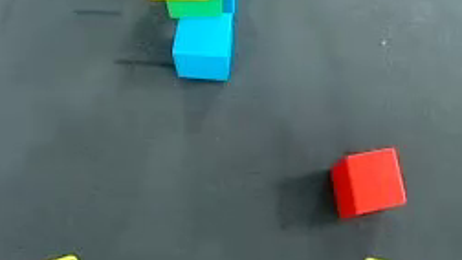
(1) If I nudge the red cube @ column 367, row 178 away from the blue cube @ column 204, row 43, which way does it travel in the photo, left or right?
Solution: Right.
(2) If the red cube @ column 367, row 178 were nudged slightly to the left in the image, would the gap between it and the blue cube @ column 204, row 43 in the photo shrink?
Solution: Yes.
